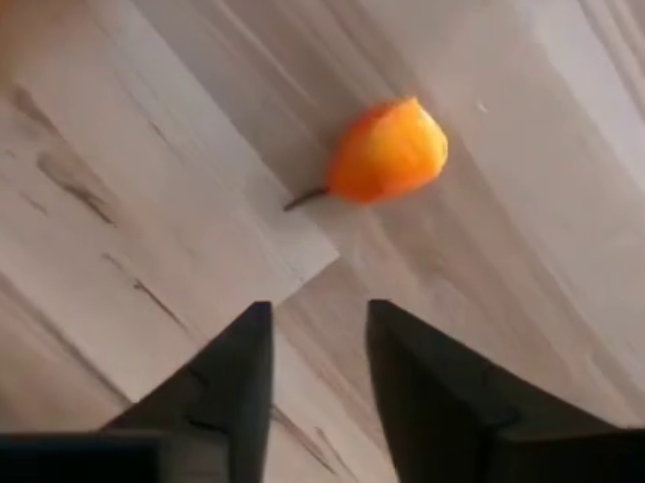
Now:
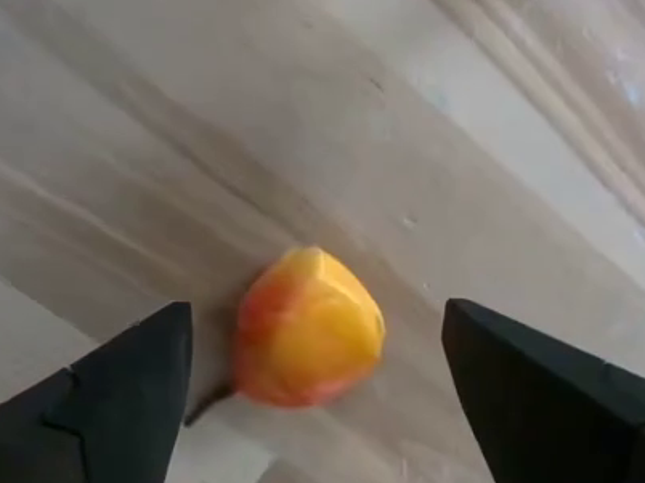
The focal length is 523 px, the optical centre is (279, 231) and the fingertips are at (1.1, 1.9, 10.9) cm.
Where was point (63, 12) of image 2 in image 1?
out of view
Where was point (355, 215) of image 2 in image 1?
[444, 91]
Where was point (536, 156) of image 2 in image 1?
[593, 82]
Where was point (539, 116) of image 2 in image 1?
[604, 51]
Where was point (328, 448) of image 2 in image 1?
[378, 260]
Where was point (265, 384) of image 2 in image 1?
[350, 180]
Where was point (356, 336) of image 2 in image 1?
[426, 152]
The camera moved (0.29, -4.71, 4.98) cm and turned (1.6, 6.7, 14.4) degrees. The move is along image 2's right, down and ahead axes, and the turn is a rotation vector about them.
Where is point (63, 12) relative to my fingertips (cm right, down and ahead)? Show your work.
In image 1: out of view, so can't triangulate
Depth ≈ 11.1 cm
Right of the camera = (x - centre x) * depth / focal length = (63 - 279) * 11.1 / 523 = -4.6 cm
Down from the camera = (y - centre y) * depth / focal length = (12 - 231) * 11.1 / 523 = -4.6 cm
From the fingertips = (right, down, depth) - fingertips = (-4.6, -4.6, 11.1) - (1.1, 1.9, 10.9) = (-5.7, -6.5, 0.2) cm
Between the fingers? no
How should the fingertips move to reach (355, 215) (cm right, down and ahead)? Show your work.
In image 1: (444, 91)
Lens distortion: small
Without the rotation = (444, 91) rotated by (-1.6, -6.7, -14.4) degrees = (342, 82)
Parallax in y = 82 - 215 = -133 px
Pixels from centre = 82 - 231 = -149 px
Depth = (focal length * move down - pixels from centre * move ahead) / parallax = (523 * (-4.71) - (-149) * 4.98) / (-133) = (-2463.33 - (-742.02)) / (-133) = -1721.31 / (-133) = 12.9 cm
Right of the camera = (x - centre x) * depth / focal length = (355 - 279) * 12.9 / 523 = 1.9 cm
Down from the camera = (y - centre y) * depth / focal length = (215 - 231) * 12.9 / 523 = -0.4 cm
From the fingertips = (right, down, depth) - fingertips = (1.9, -0.4, 12.9) - (1.1, 1.9, 10.9) = (0.8, -2.3, 2.0) cm
Between the fingers? no
